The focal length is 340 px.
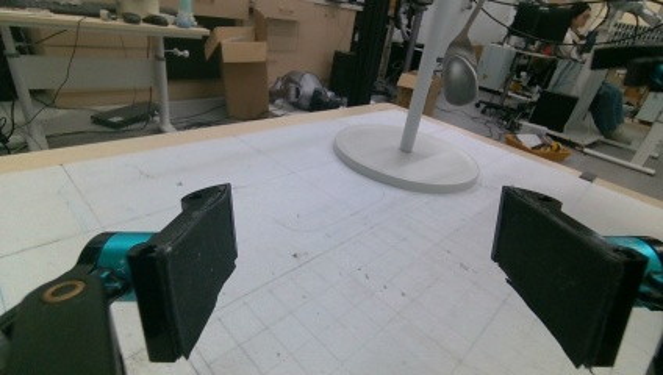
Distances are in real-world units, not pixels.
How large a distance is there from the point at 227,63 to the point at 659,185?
3.164 metres

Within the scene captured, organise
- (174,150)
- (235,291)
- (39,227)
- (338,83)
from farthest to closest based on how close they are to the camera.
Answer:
(338,83) > (174,150) > (39,227) > (235,291)

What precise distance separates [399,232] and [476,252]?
0.073 meters

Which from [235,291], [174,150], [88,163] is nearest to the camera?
[235,291]

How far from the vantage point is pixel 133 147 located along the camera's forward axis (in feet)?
1.319

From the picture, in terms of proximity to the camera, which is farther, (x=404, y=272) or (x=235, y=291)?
(x=404, y=272)

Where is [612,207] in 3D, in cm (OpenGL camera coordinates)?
(37.9, -2.6, -45.5)

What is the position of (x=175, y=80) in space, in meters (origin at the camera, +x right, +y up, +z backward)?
(-1.133, 0.779, -2.457)

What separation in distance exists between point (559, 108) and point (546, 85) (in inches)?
23.53

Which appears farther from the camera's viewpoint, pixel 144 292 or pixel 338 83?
pixel 338 83

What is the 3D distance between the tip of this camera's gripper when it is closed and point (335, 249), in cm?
18.4

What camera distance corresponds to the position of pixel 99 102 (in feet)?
7.187

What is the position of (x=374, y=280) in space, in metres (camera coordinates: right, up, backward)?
(0.033, -0.072, -0.264)

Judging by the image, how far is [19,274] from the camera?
22.1 centimetres

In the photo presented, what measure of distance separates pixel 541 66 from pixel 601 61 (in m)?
3.884

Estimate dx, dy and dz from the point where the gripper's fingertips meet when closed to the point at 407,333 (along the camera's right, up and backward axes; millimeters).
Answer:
(41, -90, -111)

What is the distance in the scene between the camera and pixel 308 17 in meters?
3.030

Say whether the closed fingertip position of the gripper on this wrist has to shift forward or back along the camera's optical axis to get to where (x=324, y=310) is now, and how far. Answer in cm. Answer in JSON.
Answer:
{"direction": "forward", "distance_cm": 11.8}

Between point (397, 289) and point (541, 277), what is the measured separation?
7.44 inches

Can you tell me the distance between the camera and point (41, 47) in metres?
1.703

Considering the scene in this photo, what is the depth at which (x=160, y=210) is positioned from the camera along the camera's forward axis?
11.91 inches

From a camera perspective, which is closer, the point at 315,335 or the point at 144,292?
the point at 144,292

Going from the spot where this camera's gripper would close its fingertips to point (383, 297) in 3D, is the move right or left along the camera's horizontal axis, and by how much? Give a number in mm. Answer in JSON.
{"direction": "right", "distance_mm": 29}

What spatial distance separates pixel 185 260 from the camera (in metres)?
0.070

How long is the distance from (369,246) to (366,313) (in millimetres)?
76

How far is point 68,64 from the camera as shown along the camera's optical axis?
5.280 ft

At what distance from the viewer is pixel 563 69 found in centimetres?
334.9
